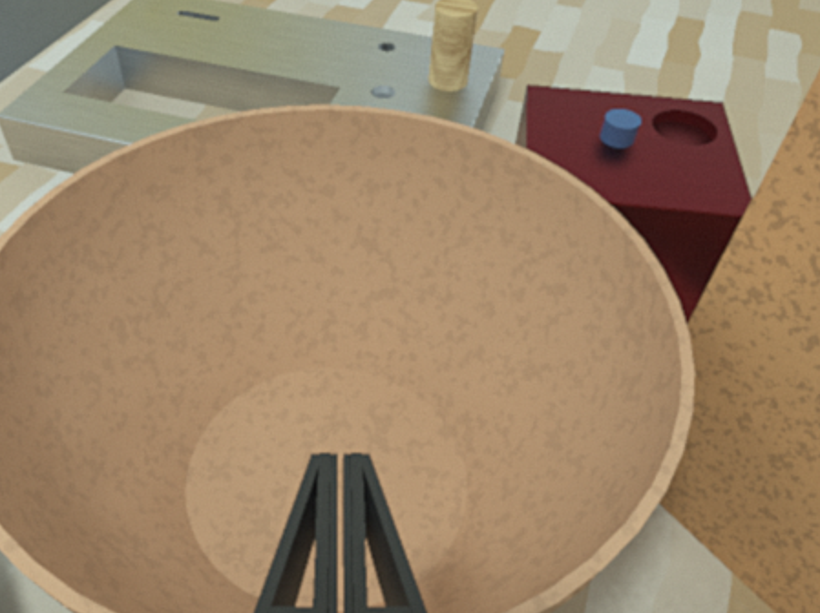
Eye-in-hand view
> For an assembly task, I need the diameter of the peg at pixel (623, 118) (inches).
0.5in
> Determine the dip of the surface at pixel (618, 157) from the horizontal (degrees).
0 degrees
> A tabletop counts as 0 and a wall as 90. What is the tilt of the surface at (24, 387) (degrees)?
69 degrees
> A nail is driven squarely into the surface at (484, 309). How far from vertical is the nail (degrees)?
59 degrees
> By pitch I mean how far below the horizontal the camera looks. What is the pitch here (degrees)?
45 degrees
